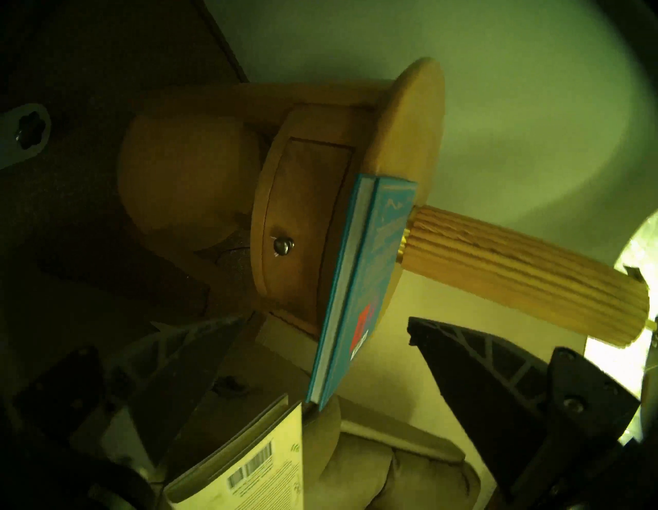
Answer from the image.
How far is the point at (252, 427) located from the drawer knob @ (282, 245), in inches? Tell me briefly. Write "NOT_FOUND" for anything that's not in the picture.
Approximately 6.3 inches.
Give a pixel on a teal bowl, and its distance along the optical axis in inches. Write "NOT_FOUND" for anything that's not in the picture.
NOT_FOUND
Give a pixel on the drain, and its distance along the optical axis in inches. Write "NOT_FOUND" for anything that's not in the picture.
NOT_FOUND
